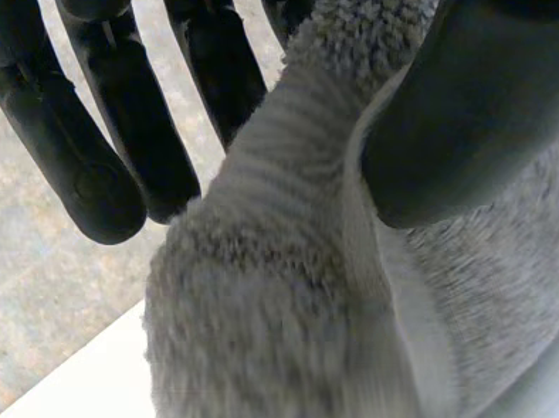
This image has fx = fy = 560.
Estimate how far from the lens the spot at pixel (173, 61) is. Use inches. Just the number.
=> 27.6
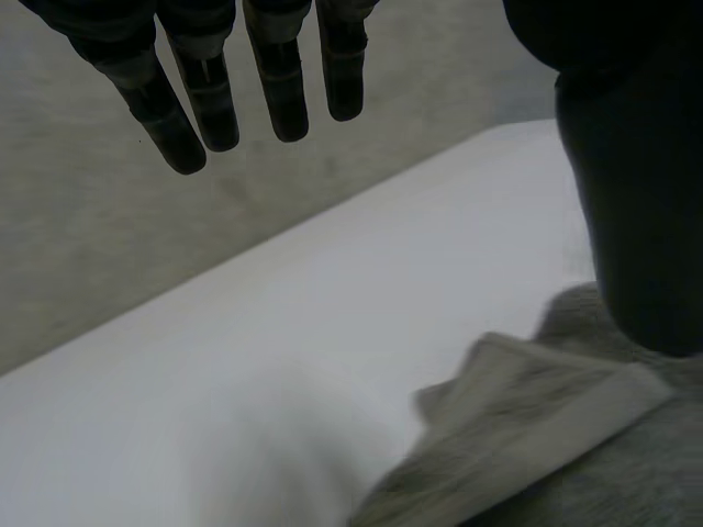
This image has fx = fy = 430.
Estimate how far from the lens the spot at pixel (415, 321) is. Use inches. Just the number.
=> 15.9
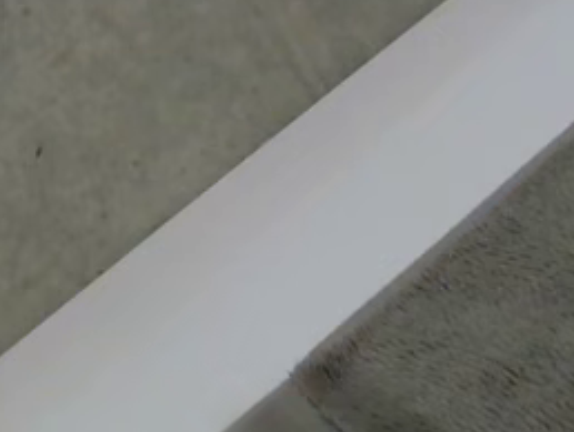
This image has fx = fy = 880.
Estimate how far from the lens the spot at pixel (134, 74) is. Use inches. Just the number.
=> 25.5
